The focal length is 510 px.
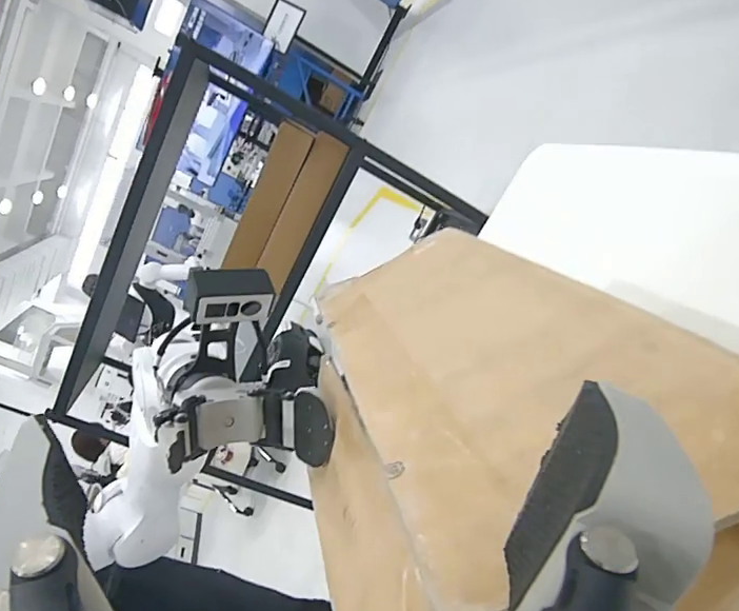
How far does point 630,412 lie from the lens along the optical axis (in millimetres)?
89

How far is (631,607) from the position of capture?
0.069 metres

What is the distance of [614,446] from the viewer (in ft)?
0.273

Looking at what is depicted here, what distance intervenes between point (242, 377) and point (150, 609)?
72.4 cm

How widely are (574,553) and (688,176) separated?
1.508 feet

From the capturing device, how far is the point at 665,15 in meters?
1.625

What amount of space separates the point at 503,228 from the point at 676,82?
1.117 metres

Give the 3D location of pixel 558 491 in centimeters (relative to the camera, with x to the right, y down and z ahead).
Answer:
(3.2, 3.3, 8.7)

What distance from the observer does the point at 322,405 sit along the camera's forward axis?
376 mm

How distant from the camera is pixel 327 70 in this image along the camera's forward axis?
4.371 metres

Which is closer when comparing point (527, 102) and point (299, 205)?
point (299, 205)

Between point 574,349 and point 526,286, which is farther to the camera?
point 526,286

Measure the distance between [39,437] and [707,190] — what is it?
0.477 metres

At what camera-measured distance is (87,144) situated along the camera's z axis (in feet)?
18.250

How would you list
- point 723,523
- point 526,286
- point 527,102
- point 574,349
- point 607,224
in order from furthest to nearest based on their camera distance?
point 527,102 > point 607,224 > point 526,286 > point 574,349 > point 723,523

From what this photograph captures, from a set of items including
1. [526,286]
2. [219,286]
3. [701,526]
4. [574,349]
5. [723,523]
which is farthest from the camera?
[219,286]

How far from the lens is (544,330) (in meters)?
0.235

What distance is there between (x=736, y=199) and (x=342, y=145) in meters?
0.697

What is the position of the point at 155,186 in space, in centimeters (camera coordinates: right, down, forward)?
(-41.9, -21.9, 99.5)

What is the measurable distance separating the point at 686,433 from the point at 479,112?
2.561m

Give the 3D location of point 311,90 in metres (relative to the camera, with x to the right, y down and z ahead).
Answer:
(-0.492, -1.716, 4.376)

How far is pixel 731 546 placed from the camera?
0.466ft

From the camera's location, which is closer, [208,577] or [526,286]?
[526,286]
